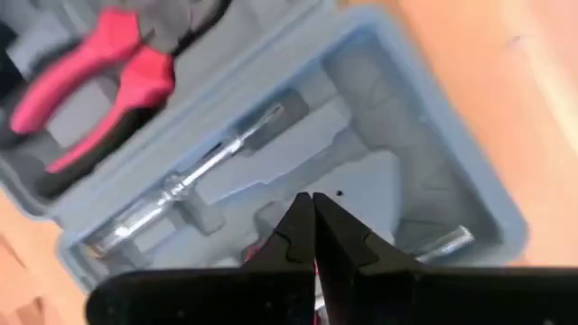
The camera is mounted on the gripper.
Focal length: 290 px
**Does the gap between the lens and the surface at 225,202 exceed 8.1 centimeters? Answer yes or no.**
Yes

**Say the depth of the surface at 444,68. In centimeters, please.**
13.9 centimeters

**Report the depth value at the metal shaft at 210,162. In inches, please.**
6.2 inches

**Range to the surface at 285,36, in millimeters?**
134 millimeters

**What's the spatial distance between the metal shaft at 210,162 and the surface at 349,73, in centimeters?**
8.5 centimeters

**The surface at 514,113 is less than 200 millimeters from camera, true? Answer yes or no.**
Yes

